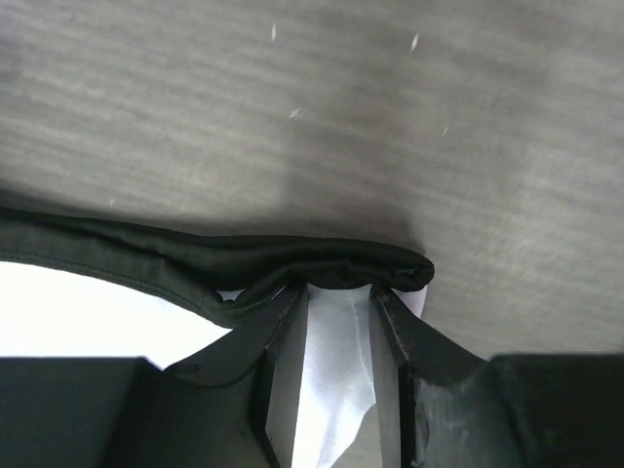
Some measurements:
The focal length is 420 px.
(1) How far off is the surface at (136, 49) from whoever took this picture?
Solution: 141 mm
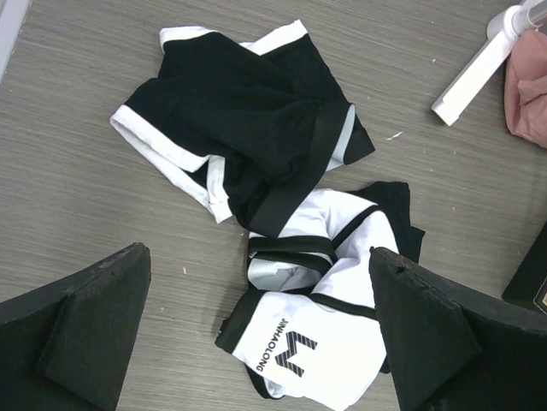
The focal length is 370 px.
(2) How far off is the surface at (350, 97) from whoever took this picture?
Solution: 444 mm
